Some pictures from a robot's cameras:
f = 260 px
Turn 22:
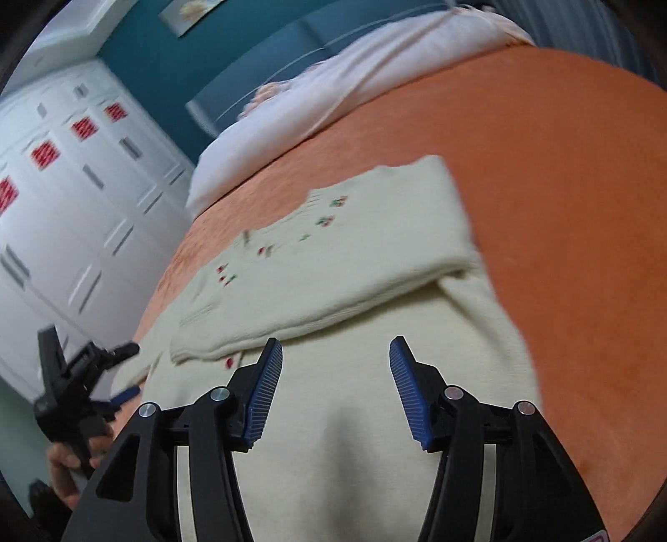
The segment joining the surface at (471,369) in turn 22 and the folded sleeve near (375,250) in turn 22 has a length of 4.7 inches.
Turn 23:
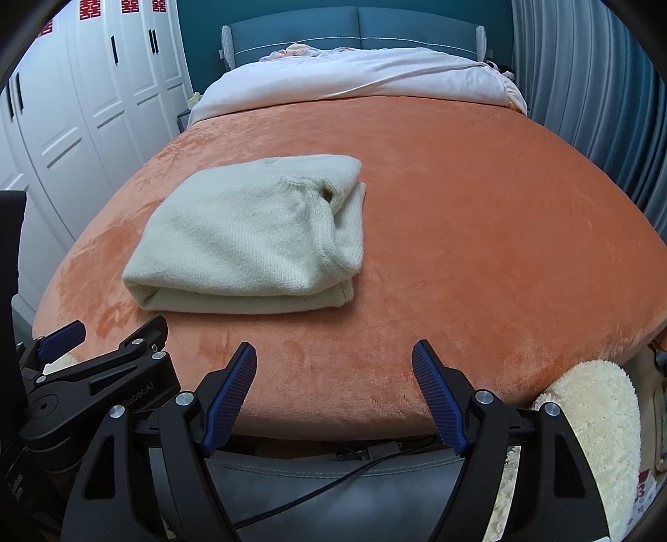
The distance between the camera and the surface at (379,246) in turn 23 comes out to 10.6 inches.
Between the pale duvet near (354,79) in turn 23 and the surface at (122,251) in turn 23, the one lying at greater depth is the pale duvet near (354,79) in turn 23.
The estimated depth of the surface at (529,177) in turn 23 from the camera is 15.1 inches.
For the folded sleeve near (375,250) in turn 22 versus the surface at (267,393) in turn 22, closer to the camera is the surface at (267,393) in turn 22.
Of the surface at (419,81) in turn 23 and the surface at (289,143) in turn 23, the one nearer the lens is the surface at (289,143) in turn 23.
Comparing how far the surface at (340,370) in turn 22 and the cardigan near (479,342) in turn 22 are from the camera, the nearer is the cardigan near (479,342) in turn 22.
